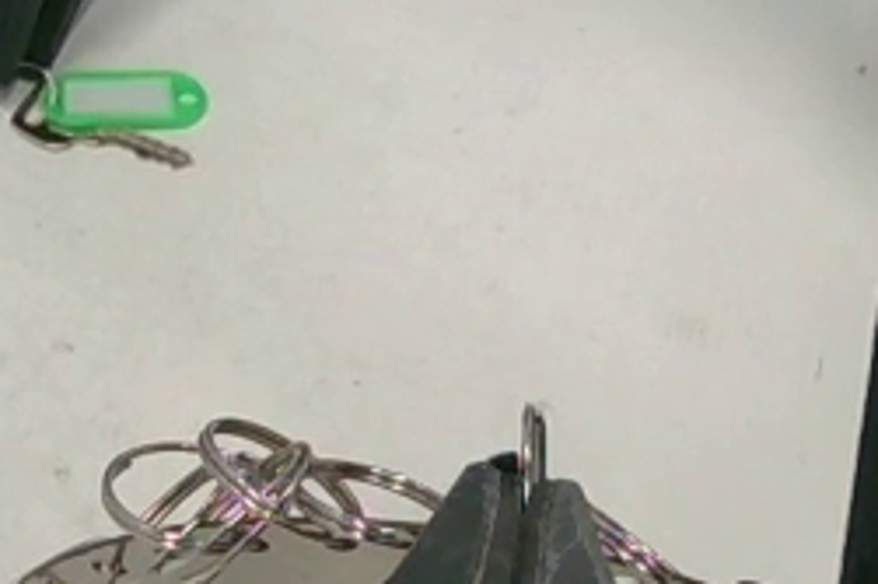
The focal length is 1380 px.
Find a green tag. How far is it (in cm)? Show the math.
Pixel: (82, 99)
Edge pixels: (47, 101), (204, 101)
Apparent span = 204 - 47 = 157 px
Actual span: about 4.6 cm
Distance = focal length * actual span / apparent span = 1380 * 4.6 / 157 = 40.4 cm
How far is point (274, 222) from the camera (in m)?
0.407
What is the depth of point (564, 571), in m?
0.112
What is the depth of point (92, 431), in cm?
35.8
